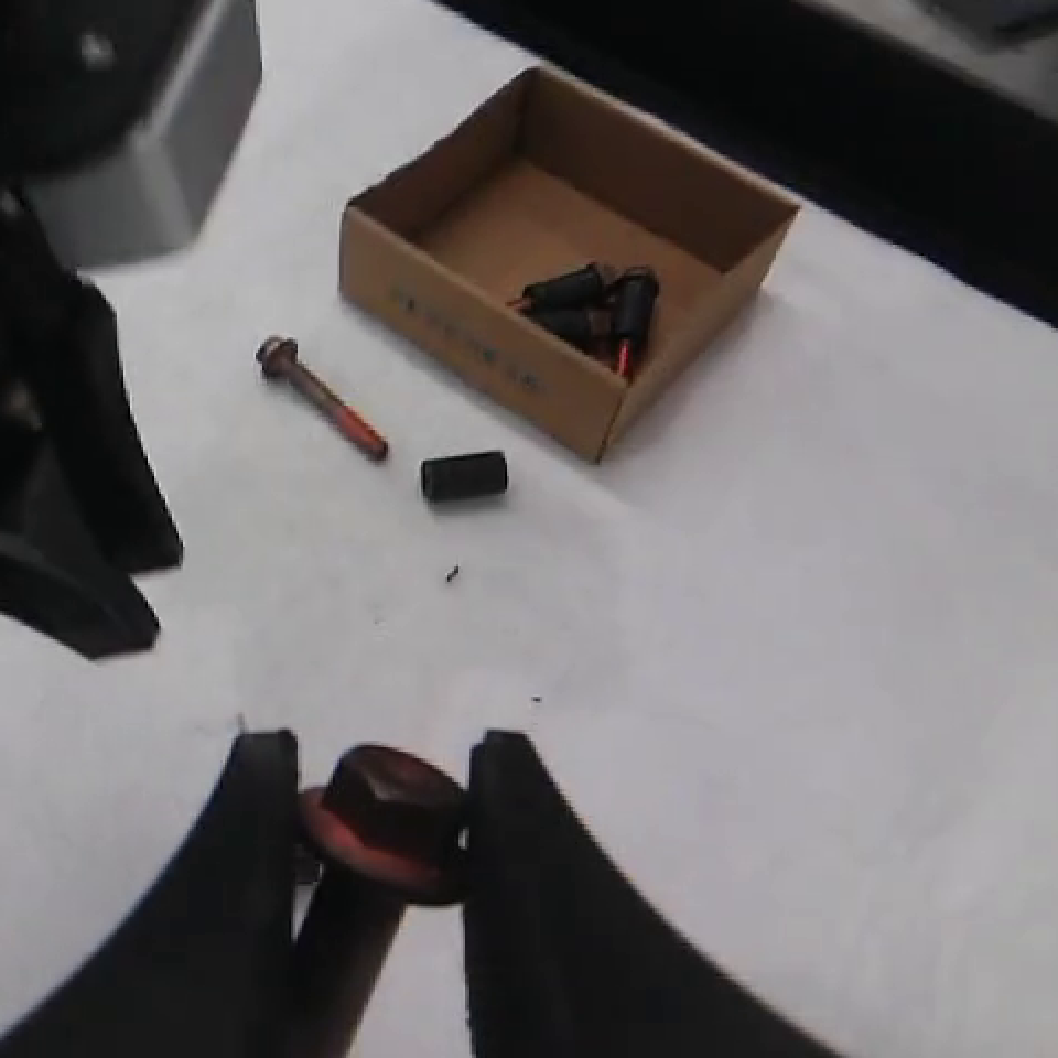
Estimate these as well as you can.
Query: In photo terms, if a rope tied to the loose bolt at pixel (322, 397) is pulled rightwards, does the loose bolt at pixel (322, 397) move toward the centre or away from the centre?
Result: Toward the centre
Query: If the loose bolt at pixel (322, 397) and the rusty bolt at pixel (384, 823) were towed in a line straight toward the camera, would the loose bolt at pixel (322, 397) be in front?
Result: No
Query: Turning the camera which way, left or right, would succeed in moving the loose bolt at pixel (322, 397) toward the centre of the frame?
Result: Left
